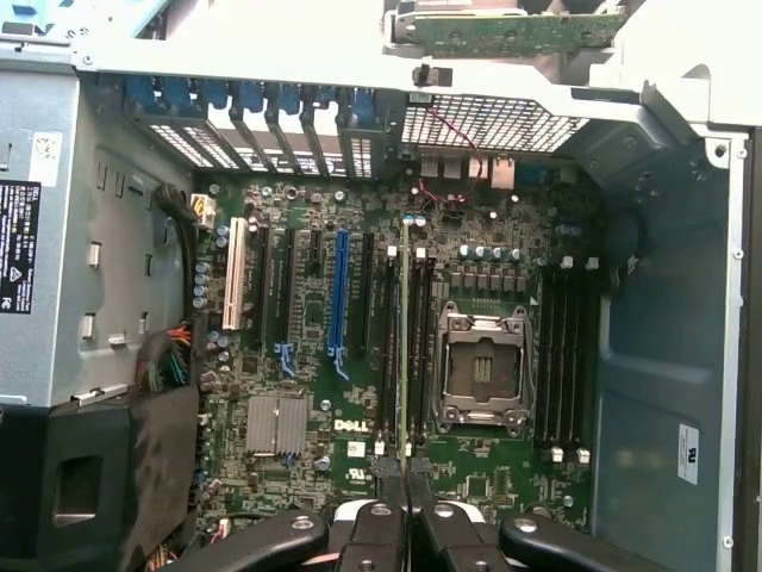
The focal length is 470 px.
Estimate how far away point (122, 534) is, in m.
0.249
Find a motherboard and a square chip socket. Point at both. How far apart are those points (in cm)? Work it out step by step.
Motherboard: at (482, 298), depth ≈ 37.5 cm
Square chip socket: at (482, 375), depth ≈ 37.0 cm
Offset across the image ≈ 6.1 cm
Depth offset = 37.5 − 37.0 = 0.5 cm
Total distance = √(offset across the image² + depth offset²) = √(6.1² + 0.5²) = 6.1 cm
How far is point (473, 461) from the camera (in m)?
0.369
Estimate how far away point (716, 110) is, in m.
0.230
